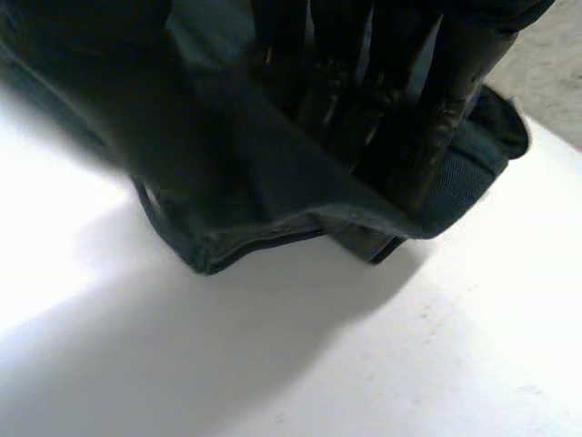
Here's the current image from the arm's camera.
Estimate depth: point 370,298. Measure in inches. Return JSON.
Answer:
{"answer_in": 5.8}
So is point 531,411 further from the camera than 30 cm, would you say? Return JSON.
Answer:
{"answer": false}
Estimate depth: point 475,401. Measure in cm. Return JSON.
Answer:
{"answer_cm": 13.2}
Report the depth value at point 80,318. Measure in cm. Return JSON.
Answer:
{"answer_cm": 10.6}
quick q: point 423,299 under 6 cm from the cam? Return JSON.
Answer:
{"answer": false}
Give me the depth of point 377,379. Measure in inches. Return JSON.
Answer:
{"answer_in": 4.8}
